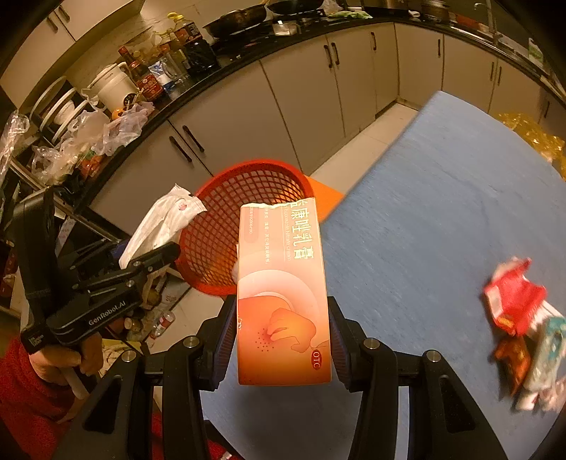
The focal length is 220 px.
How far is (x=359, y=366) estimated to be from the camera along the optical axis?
0.065m

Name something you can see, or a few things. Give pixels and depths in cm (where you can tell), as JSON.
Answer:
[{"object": "orange box", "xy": [283, 294], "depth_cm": 9.9}, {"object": "red packet", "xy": [513, 297]}]

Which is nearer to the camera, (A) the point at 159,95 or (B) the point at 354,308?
(B) the point at 354,308

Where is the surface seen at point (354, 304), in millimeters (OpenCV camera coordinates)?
(70, 56, 187)

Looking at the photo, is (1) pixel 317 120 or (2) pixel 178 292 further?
(2) pixel 178 292

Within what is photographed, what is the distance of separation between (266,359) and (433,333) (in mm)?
162

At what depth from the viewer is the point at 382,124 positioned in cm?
119.0

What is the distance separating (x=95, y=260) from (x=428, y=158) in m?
0.410

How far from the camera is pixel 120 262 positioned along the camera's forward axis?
0.167m

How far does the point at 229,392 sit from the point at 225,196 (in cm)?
28.7

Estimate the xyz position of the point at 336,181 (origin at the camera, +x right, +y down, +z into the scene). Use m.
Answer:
(0.310, -0.334, 1.105)

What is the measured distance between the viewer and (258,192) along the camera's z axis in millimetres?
351

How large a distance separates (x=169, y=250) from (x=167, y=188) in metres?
0.609

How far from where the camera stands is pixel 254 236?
115 mm

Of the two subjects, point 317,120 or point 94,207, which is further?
point 317,120

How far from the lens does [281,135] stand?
2.816 ft

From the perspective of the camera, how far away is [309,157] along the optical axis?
1.065m

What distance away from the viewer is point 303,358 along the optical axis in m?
0.088
